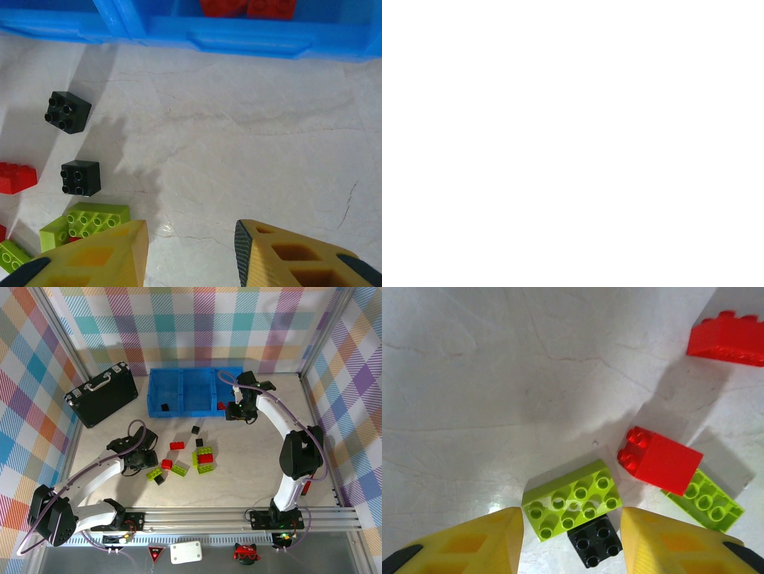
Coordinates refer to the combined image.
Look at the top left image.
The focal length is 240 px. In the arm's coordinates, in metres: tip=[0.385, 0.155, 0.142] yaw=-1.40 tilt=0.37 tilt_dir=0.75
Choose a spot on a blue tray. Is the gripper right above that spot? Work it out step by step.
Blue tray: pixel (250, 42)
Where the gripper would land: (219, 161)
Offset right in the image ≈ 0.024 m
Offset up in the image ≈ 0.089 m
Image right, in the arm's axes = (cos(yaw), sin(yaw)) = (cos(-1.40), sin(-1.40)) = (0.170, -0.985)
Image up, in the arm's axes = (-sin(yaw), cos(yaw)) = (0.985, 0.170)
Move = offset right · image right + offset up · image up = 0.024 · (0.170, -0.985) + 0.089 · (0.985, 0.170) = (0.092, -0.009) m
Target = tip + move = (0.385, 0.155) + (0.092, -0.009) = (0.477, 0.146) m
Distance to move = √(0.092² + (-0.009)²) = 0.092 m
Lined up (within 0.02 m)? 0.092 ≥ 0.02, so no
